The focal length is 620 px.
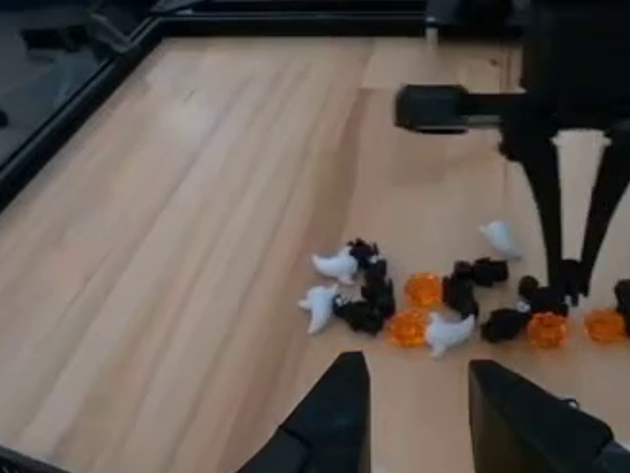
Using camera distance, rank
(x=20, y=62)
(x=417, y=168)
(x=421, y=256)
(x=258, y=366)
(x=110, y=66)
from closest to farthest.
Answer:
(x=258, y=366)
(x=421, y=256)
(x=417, y=168)
(x=110, y=66)
(x=20, y=62)

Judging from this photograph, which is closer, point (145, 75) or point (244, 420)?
point (244, 420)

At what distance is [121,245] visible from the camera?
1.540ft

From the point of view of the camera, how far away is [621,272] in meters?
0.377

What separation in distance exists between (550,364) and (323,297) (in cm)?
14.1

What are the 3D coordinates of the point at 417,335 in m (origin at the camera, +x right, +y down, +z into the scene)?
(0.060, 0.058, 0.356)

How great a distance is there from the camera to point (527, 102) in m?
0.288

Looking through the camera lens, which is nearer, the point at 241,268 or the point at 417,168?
the point at 241,268

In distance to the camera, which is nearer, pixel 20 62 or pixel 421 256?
pixel 421 256

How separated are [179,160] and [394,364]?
0.290 metres

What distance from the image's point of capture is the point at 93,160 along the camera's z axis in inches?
22.36

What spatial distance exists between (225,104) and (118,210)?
0.168 m

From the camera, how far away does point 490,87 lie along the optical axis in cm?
58.2

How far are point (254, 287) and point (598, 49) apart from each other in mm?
250

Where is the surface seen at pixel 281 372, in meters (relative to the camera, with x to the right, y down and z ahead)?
(-0.018, 0.077, 0.356)

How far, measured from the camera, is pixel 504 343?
347 mm

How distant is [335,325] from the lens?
378mm

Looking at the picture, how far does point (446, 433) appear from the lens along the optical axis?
30.8 centimetres

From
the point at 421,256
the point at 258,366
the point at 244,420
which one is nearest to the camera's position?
the point at 244,420

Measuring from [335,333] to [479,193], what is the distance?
0.549 feet

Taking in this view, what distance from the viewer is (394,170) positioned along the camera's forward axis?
1.637ft

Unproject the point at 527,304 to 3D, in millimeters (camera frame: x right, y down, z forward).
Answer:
(129, 41, 364)
